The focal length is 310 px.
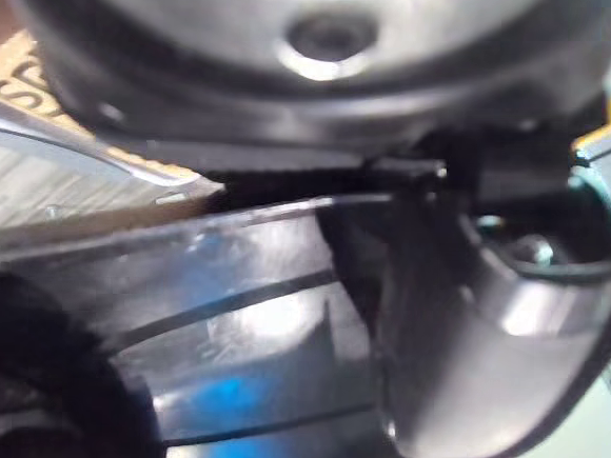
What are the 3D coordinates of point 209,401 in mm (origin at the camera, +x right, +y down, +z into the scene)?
(-33, 59, 106)

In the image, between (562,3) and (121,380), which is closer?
(562,3)

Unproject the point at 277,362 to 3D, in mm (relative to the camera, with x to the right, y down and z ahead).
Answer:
(-9, 43, 99)

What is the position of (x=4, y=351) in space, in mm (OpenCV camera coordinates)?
(-74, 30, 76)

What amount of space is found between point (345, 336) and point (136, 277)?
0.06 meters

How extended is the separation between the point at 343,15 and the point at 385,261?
0.189ft

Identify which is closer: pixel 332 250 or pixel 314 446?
pixel 332 250

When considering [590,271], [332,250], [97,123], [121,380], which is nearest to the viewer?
[590,271]

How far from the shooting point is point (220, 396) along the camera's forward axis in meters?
0.10

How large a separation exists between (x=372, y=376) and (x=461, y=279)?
0.247ft

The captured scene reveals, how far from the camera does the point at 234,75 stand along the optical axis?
0.157 feet

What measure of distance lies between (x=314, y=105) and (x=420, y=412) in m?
0.06

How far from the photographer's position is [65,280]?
64 millimetres

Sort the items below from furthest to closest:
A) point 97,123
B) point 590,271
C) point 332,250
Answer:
point 332,250
point 97,123
point 590,271

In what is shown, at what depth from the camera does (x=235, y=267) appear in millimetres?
77

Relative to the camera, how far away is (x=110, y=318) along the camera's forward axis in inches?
3.23

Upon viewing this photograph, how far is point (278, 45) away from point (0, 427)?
9.7cm

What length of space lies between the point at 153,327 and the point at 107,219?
4.1 centimetres

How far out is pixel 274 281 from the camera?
0.09m

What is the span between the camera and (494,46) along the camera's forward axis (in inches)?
1.80

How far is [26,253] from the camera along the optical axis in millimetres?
59

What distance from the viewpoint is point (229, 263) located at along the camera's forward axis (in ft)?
0.25

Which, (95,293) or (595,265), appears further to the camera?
(95,293)
